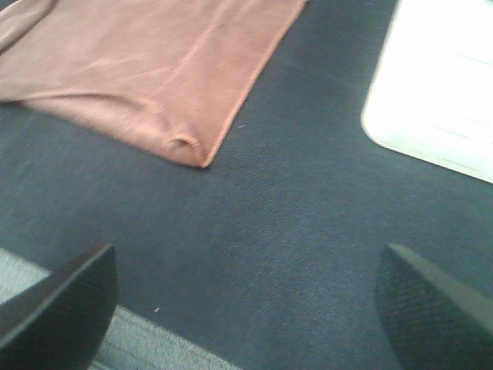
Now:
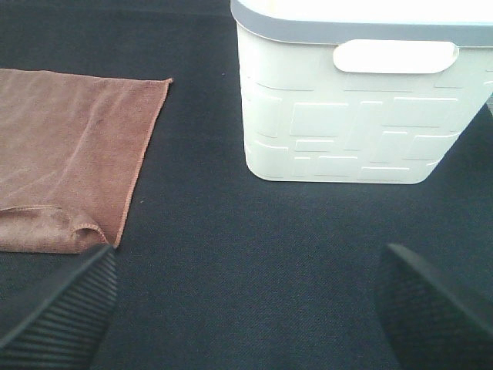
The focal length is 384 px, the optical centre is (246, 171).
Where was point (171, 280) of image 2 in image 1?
[249, 216]
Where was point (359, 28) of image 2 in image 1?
out of view
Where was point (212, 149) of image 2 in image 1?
[330, 91]
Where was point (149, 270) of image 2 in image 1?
[231, 200]
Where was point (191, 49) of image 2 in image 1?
out of view
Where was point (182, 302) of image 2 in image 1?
[253, 242]
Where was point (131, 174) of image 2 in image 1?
[238, 93]
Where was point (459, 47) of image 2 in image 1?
out of view
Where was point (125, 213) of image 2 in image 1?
[221, 134]
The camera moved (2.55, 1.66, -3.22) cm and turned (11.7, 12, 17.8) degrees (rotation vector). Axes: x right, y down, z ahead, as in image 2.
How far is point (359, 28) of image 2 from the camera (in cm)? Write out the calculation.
Match in image 1: out of view, so can't triangulate
Depth by eye: about 25.9 cm
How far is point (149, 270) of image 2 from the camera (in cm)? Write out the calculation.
Match in image 1: (231, 200)
Lens distortion: small
Corrected for the turn = (231, 200) rotated by (-11.7, -12, -17.8) degrees = (171, 299)
Shift in y = 299 - 270 = 29 px
Pixels from centre = 299 - 171 = 128 px
Depth = (focal length * move down - pixels from centre * move ahead) / shift = (384 * 1.66 - 128 * (-3.22)) / 29 = (637.44 - (-412.16)) / 29 = 1049.6 / 29 = 36.2 cm
